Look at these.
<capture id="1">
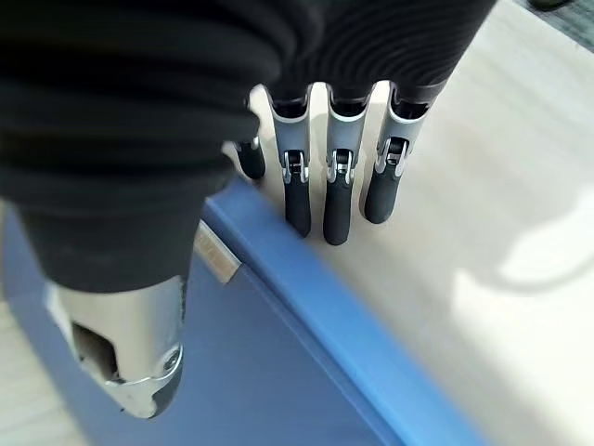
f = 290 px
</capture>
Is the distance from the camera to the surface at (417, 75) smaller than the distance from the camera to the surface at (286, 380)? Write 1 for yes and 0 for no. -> 1
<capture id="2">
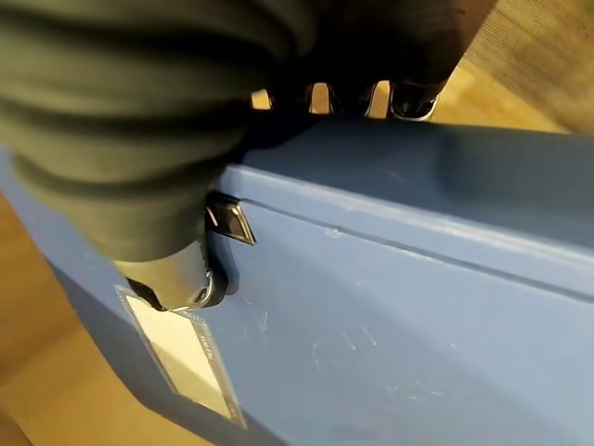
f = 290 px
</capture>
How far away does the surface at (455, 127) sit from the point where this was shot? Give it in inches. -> 3.3
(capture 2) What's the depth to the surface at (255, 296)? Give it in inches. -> 3.7
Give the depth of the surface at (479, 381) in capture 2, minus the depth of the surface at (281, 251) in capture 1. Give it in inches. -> -2.1
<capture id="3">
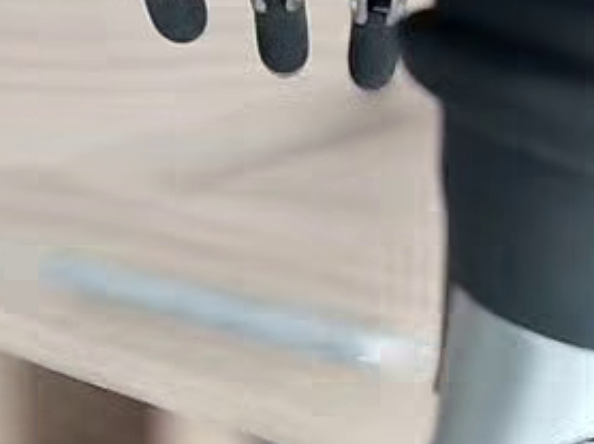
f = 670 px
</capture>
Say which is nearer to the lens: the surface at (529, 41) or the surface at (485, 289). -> surface at (529, 41)
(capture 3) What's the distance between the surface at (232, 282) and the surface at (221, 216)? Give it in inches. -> 1.5
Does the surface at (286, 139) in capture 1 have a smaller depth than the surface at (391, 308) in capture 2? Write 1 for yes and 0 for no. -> 0
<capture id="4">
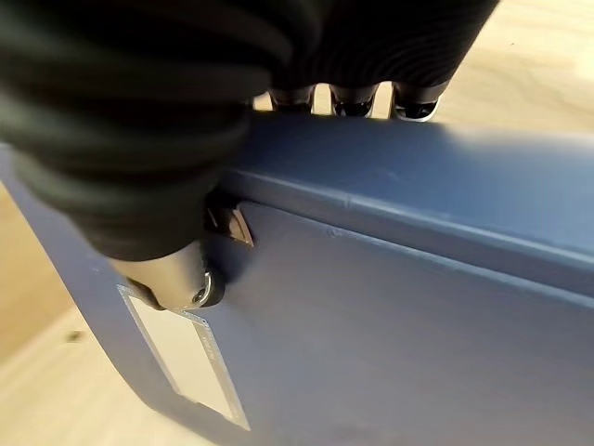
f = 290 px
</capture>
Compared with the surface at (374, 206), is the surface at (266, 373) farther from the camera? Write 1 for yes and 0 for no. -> 1
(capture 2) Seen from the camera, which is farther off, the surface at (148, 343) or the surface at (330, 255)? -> surface at (148, 343)
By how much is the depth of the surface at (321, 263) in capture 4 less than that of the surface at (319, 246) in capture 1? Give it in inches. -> 3.5
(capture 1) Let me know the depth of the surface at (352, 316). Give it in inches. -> 4.9
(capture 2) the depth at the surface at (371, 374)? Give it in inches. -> 3.5
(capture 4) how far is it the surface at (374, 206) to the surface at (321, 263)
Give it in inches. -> 0.8
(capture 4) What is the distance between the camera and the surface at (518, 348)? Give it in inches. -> 2.9
